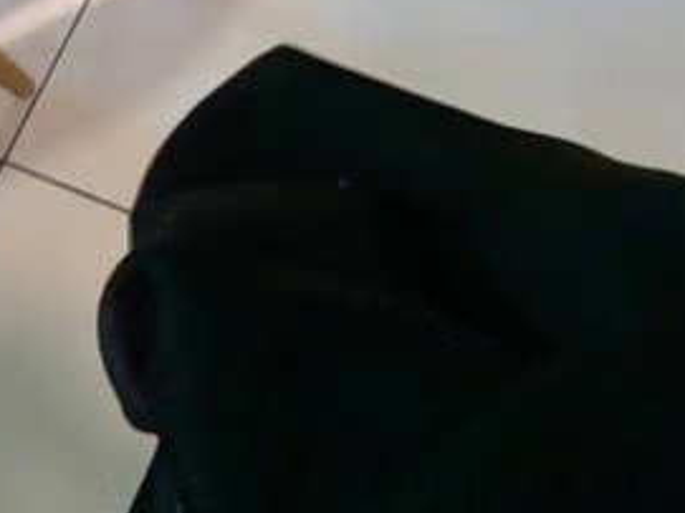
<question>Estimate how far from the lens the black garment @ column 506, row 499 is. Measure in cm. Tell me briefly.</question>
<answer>Approximately 7.2 centimetres.</answer>
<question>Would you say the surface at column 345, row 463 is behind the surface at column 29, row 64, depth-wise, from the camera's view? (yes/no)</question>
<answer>No</answer>
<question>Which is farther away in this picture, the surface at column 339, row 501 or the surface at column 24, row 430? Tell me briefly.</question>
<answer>The surface at column 24, row 430, by depth.</answer>
